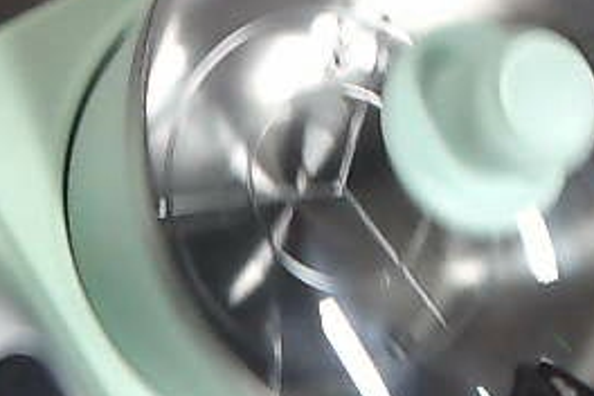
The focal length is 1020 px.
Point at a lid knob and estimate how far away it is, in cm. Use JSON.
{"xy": [491, 106], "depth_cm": 21.3}
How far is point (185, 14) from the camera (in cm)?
24.1
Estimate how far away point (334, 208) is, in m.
0.254
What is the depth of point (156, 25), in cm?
23.3
